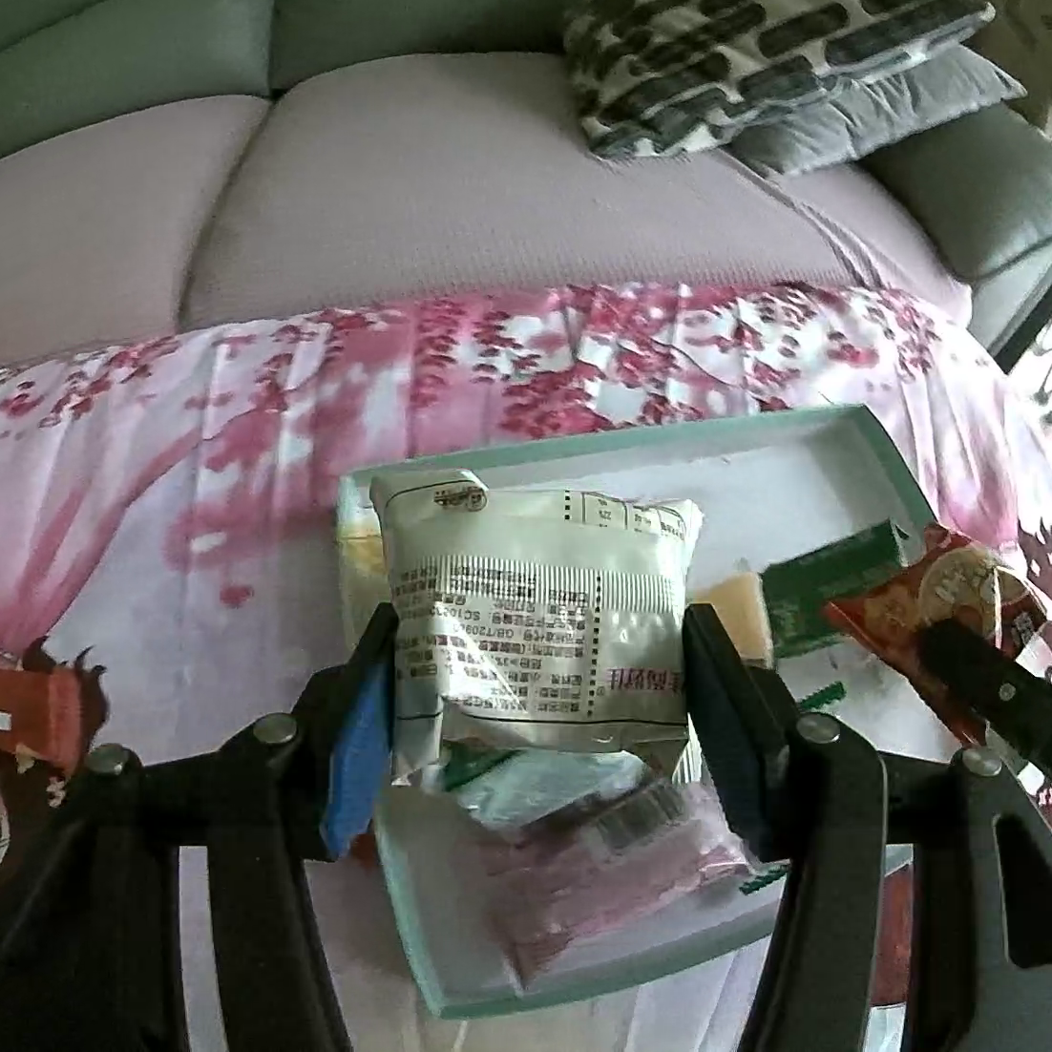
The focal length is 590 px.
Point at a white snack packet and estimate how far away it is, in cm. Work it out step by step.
Location: (539, 605)
Edges: (399, 625), (682, 618)
Apparent size = √((682 - 399)² + (625 - 618)²) = 283 px
Actual size ≈ 5.4 cm
Depth = focal length · actual size / apparent size = 590 · 5.4 / 283 = 11.3 cm
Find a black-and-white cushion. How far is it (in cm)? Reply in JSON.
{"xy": [709, 36], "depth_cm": 40.6}
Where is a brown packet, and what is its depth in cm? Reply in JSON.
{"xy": [958, 579], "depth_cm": 15.5}
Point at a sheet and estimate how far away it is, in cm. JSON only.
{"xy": [56, 558], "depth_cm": 23.6}
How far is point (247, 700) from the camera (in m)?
0.218
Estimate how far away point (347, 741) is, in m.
0.076
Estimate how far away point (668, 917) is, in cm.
18.2
